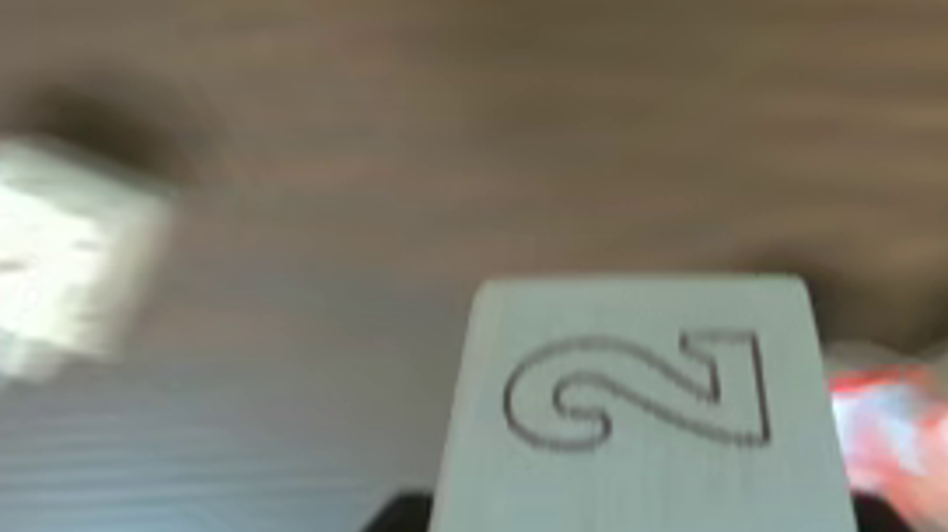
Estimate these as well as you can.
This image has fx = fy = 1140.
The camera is 0.238 meters above the work surface.
